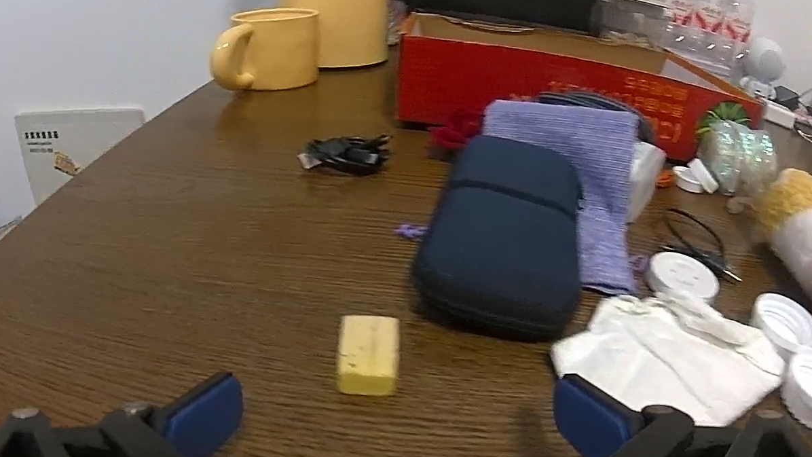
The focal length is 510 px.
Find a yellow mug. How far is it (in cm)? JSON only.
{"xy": [269, 49], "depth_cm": 46.5}
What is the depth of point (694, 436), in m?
0.086
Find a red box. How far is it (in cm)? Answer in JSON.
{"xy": [453, 64], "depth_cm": 37.5}
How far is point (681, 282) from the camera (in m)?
0.234
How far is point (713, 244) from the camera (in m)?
0.287
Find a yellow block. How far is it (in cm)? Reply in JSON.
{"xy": [366, 358], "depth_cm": 18.0}
